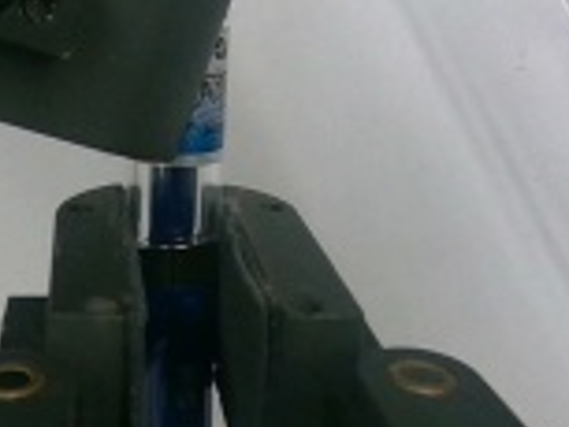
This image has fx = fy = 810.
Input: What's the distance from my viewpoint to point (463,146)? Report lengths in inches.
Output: 9 inches.
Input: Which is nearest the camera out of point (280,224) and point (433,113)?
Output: Point (280,224).
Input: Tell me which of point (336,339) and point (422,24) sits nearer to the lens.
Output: Point (336,339).
